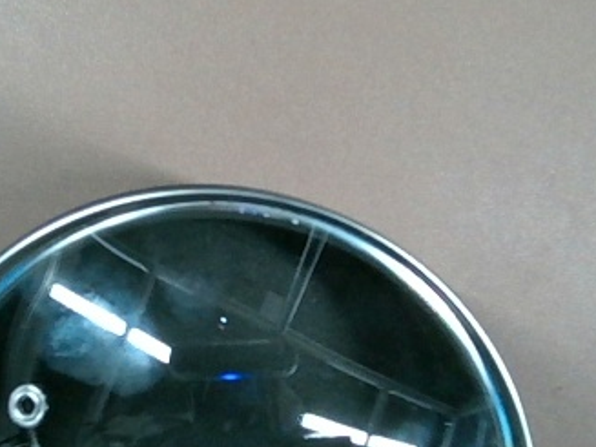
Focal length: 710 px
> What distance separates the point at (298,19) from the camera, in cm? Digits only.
25.8
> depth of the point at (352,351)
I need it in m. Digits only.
0.201
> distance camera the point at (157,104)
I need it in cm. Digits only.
25.7
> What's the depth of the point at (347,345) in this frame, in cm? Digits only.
20.1
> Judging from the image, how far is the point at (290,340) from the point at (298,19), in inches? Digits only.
4.7
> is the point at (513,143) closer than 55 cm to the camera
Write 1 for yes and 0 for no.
1
